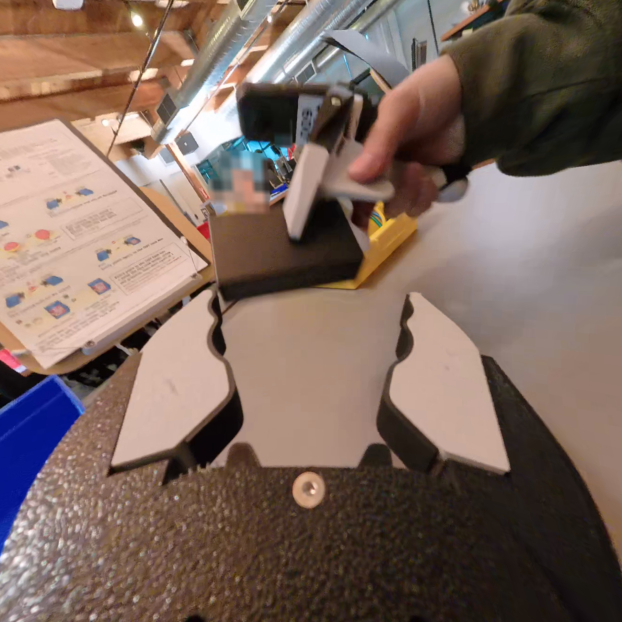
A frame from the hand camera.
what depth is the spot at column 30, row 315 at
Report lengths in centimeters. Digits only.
39.1
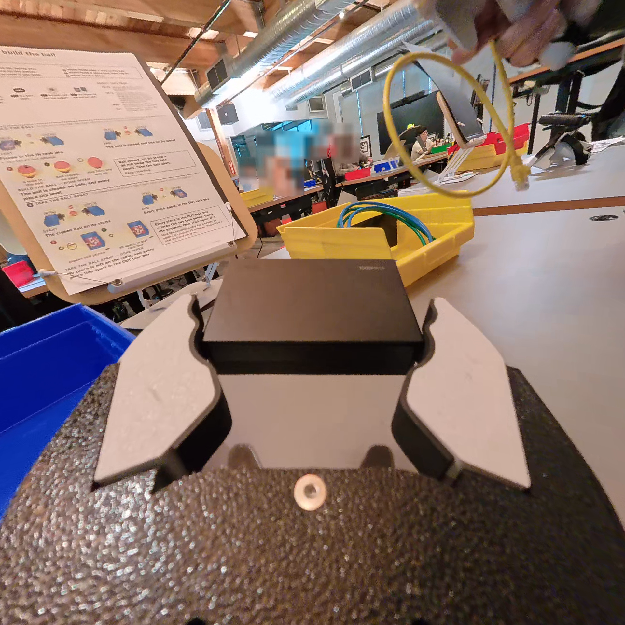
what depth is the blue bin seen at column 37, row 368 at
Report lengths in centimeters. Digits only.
32.2
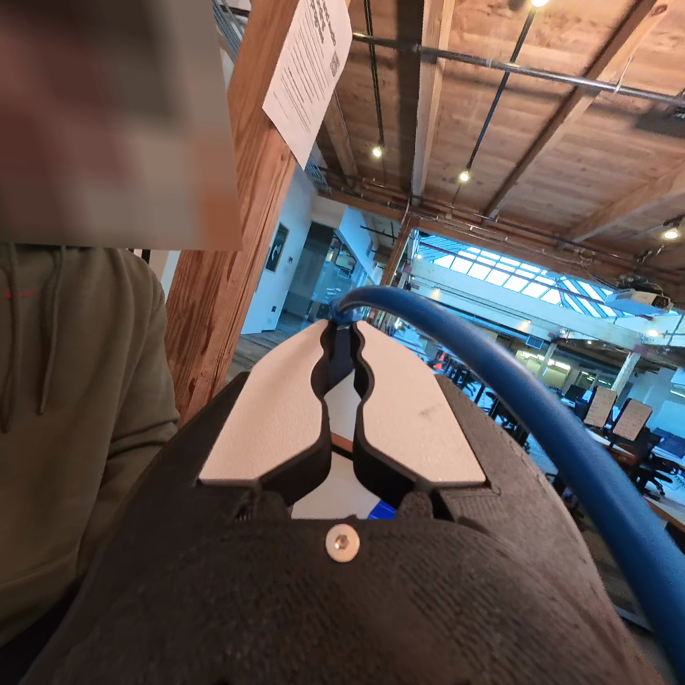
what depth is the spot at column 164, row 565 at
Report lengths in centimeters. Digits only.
4.7
